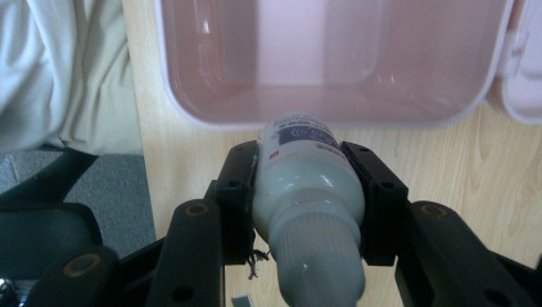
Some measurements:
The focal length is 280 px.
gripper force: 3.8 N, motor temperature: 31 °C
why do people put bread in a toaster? they do it to make the bread warm, brown and crispy.
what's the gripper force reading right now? the gripper force is 3.8 N.
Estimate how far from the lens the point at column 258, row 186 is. approx. 0.077 m
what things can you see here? a bottle, a plastic container, a table, gripper fingers
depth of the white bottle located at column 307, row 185 approx. 0.072 m
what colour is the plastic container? the plastic container is pale pink.
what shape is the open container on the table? rectangular with rounded corners
